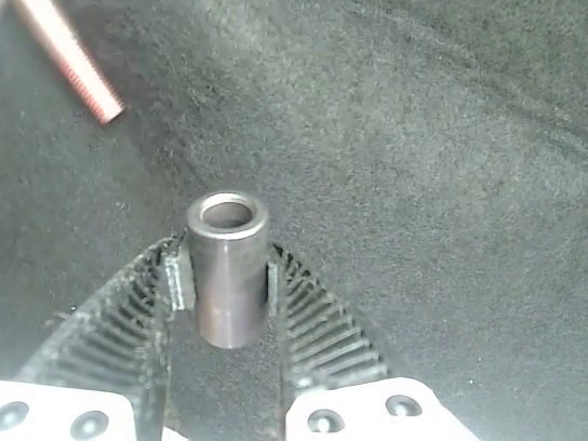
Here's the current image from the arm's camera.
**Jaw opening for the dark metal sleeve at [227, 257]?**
About 1.8 cm.

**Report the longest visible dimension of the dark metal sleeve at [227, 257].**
About 4.2 cm.

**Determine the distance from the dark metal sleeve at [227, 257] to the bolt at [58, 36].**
About 11.5 cm.

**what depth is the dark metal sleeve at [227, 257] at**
About 11.4 cm.

